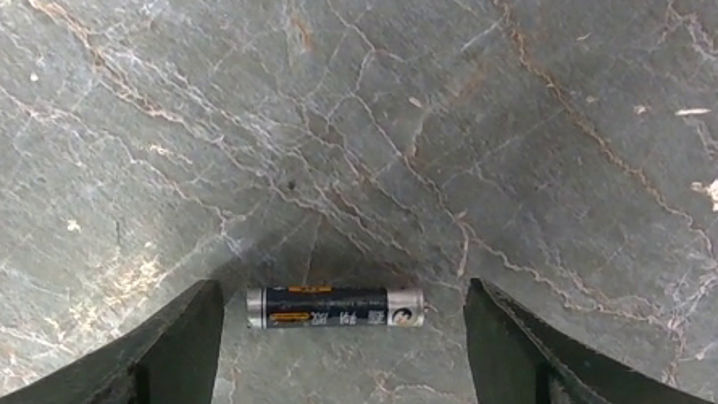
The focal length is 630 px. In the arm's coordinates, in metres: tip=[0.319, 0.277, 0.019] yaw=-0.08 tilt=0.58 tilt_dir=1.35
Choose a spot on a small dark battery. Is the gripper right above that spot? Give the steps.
Small dark battery: at (297, 304)
Where the gripper would land: (341, 293)
Offset right in the picture ≈ -0.011 m
Offset up in the picture ≈ -0.002 m
Picture right, in the arm's axes = (cos(yaw), sin(yaw)) = (cos(-0.08), sin(-0.08)) = (0.997, -0.080)
Picture up, in the arm's axes = (-sin(yaw), cos(yaw)) = (0.080, 0.997)
Move = offset right × picture right + offset up × picture up = -0.011 × (0.997, -0.080) + (-0.002) × (0.080, 0.997) = (-0.011, -0.001) m
Target = tip + move = (0.319, 0.277) + (-0.011, -0.001) = (0.308, 0.276) m
Length of the move = √((-0.011)² + (-0.001)²) = 0.011 m
Lined up (within 0.02 m)? 0.011 < 0.02, so yes
